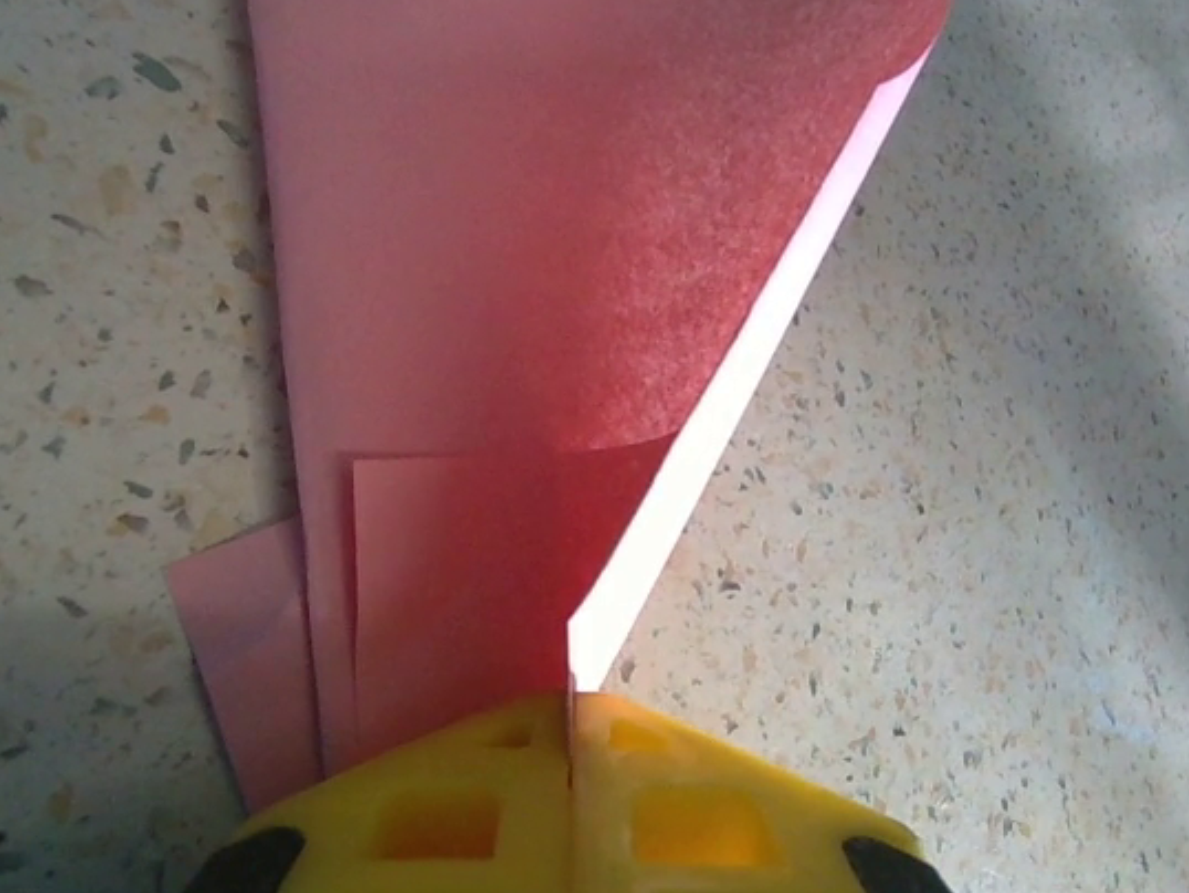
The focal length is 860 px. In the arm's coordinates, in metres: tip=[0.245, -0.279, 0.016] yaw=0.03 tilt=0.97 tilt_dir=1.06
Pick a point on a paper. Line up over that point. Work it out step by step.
Paper: pixel (560, 124)
Going straight down, the gripper lands at: (525, 740)
Error right in the picture ≈ -0.001 m
Error up in the picture ≈ 0.080 m
Picture right, in the arm's axes = (cos(yaw), sin(yaw)) = (cos(0.03), sin(0.03)) = (1.000, 0.030)
Picture up, in the arm's axes = (-sin(yaw), cos(yaw)) = (-0.030, 1.000)
Move = error right × picture right + error up × picture up = -0.001 × (1.000, 0.030) + 0.080 × (-0.030, 1.000) = (-0.003, 0.080) m
Goal = tip + move = (0.245, -0.279) + (-0.003, 0.080) = (0.242, -0.199) m
Distance to move = √((-0.003)² + 0.080²) = 0.080 m
Lined up before moving (within 0.02 m)? 0.080 ≥ 0.02, so no
